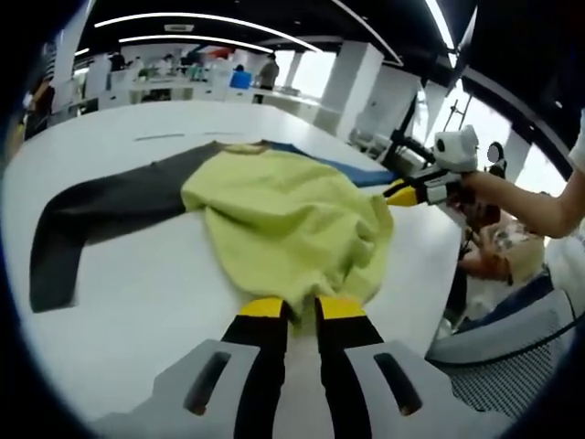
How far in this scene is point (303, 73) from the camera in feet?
13.72

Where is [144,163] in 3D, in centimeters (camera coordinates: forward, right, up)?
(23.8, -26.0, 9.0)

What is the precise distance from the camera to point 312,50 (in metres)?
3.84

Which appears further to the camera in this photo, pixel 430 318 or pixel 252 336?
pixel 430 318

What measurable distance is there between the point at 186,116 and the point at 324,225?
23.54 inches

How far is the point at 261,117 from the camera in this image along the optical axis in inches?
27.02

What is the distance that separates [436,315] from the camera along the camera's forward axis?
0.567 ft

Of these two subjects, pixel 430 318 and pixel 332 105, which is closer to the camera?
pixel 430 318

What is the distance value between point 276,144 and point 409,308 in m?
0.41

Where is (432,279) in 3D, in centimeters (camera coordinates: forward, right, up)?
(22.6, 19.4, -9.2)

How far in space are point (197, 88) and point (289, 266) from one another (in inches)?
93.67

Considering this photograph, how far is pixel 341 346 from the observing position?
6.4cm

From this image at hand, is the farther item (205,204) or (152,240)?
(205,204)

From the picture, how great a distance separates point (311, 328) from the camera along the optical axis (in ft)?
0.44

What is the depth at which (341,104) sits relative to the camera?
11.047 feet

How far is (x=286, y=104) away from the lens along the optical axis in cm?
275.2

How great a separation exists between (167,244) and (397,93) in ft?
15.82
